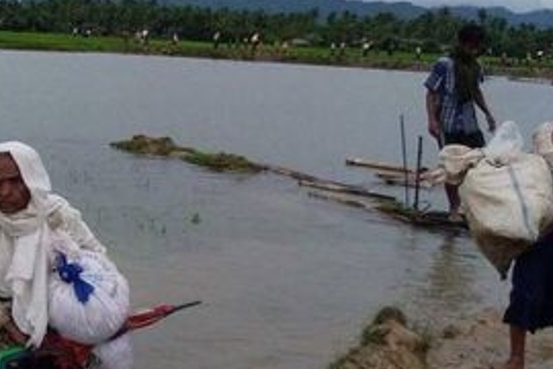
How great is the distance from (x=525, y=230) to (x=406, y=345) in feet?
3.29

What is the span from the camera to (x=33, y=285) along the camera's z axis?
14.6 ft

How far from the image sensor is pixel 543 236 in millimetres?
6027

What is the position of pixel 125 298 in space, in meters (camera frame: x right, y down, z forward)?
(-0.71, 0.54, 4.76)

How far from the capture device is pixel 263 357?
6893mm

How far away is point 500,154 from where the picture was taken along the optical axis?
598 centimetres

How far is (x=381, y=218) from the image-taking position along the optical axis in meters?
13.7

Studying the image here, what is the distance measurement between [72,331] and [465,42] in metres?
5.89

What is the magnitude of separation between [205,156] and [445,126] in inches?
323

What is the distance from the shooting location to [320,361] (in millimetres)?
6917

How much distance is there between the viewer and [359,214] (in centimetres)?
1404

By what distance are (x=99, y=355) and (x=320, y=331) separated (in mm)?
3227

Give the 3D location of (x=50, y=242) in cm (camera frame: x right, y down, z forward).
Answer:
(-103, 27, 456)

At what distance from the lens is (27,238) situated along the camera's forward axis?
4424mm

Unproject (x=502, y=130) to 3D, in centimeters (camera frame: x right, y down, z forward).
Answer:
(126, -30, 608)

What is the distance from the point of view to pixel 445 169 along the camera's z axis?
6160mm

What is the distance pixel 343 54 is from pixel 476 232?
244 feet

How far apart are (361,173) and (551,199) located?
46.5 feet
